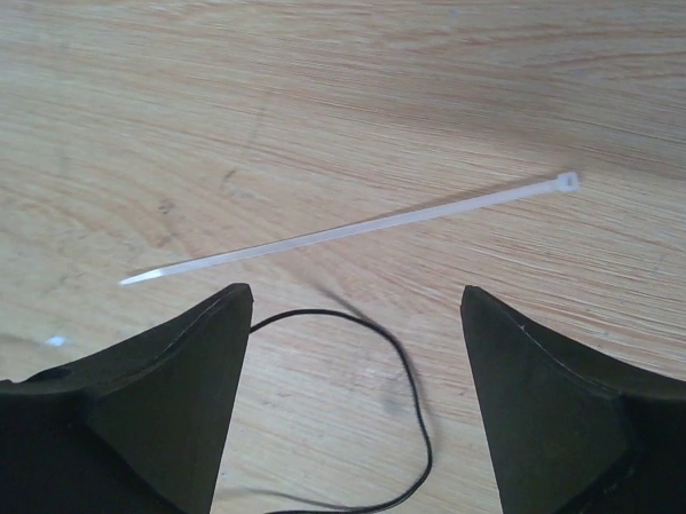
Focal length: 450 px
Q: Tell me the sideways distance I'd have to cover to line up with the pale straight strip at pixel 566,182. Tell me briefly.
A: My estimate is 0.091 m to the right.
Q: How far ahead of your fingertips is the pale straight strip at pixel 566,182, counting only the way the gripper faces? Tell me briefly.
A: Around 0.062 m forward.
